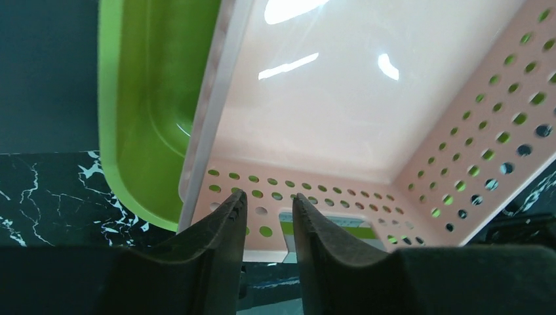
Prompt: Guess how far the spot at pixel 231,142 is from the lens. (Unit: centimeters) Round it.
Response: 20 cm

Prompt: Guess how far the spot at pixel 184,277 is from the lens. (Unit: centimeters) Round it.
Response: 5 cm

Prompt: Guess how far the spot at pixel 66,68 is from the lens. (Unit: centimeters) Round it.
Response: 15 cm

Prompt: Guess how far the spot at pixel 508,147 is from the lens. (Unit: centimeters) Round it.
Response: 19 cm

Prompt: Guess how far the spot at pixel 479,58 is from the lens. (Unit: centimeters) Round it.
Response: 20 cm

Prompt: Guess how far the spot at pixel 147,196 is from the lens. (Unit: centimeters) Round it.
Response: 18 cm

